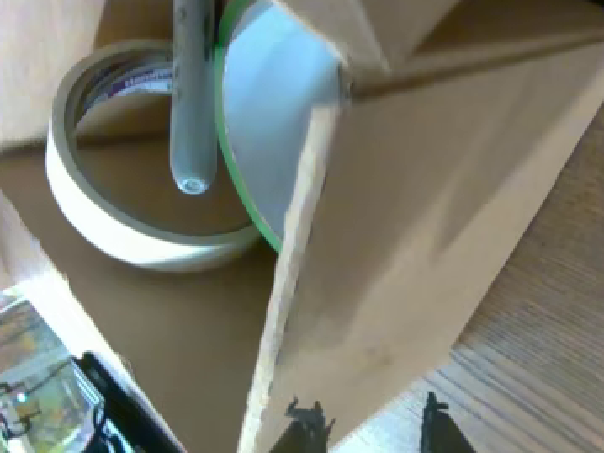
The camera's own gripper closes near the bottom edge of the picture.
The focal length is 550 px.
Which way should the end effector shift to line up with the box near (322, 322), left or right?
My answer: left.
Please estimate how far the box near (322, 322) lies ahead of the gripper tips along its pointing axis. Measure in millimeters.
About 17 mm along the axis.
